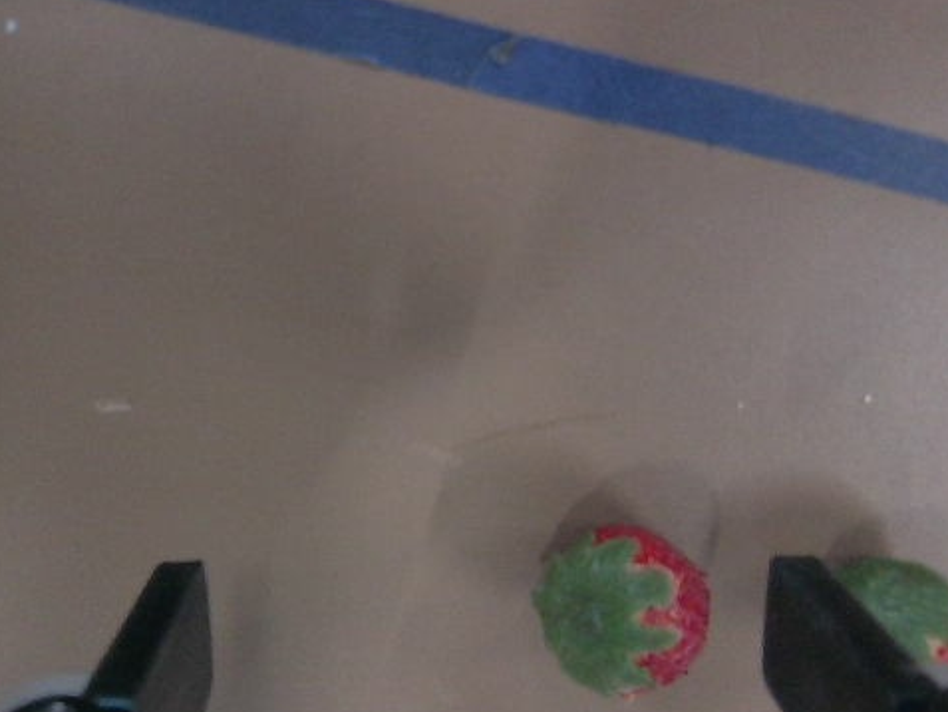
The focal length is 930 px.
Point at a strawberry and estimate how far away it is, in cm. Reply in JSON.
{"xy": [621, 599], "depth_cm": 16.4}
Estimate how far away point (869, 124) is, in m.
0.153
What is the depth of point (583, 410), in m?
0.174
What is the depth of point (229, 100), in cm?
14.3
